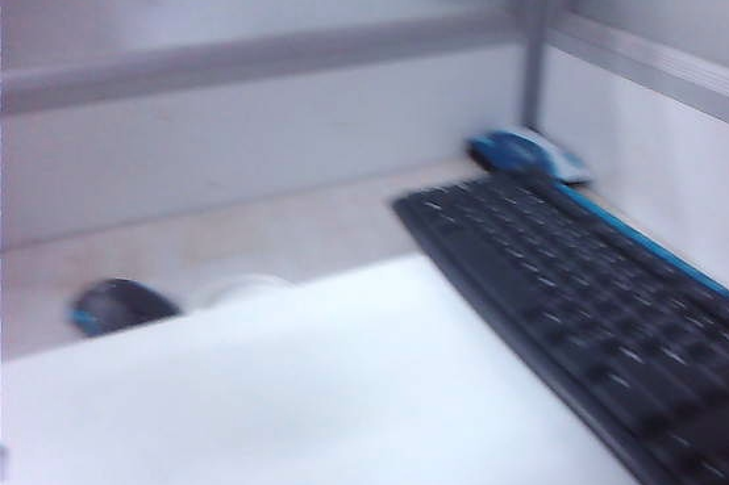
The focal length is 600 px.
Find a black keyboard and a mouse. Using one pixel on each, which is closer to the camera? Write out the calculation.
Black keyboard: at (674, 368), depth ≈ 31.3 cm
Mouse: at (112, 305), depth ≈ 45.3 cm
Compare the depths: 31.3 < 45.3
Closer: black keyboard
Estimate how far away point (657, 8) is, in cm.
52.0
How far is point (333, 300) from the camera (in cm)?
41.3
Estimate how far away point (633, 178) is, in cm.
57.8
